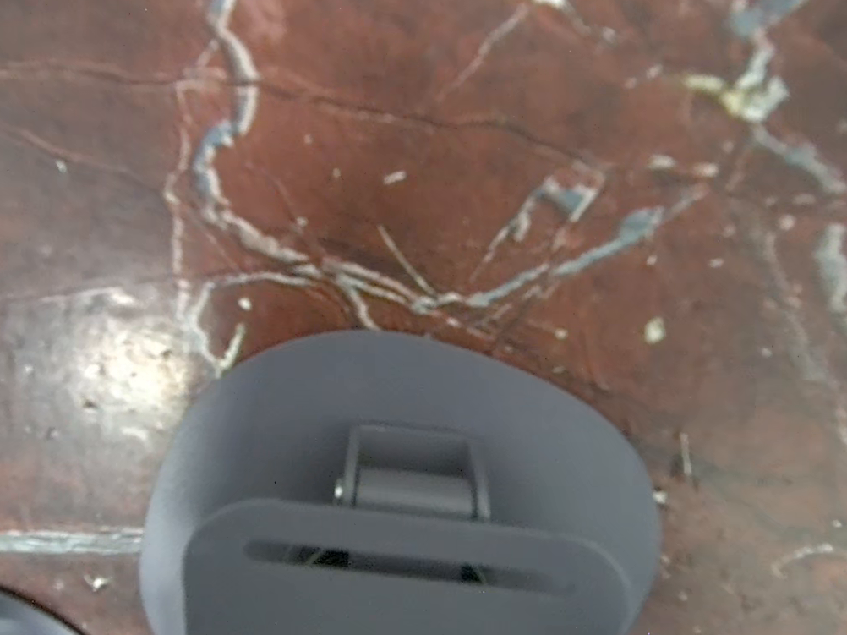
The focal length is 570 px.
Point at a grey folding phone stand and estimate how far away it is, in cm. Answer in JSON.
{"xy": [401, 559], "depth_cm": 7.3}
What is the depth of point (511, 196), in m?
0.073
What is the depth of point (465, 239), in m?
0.075
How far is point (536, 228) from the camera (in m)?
0.074
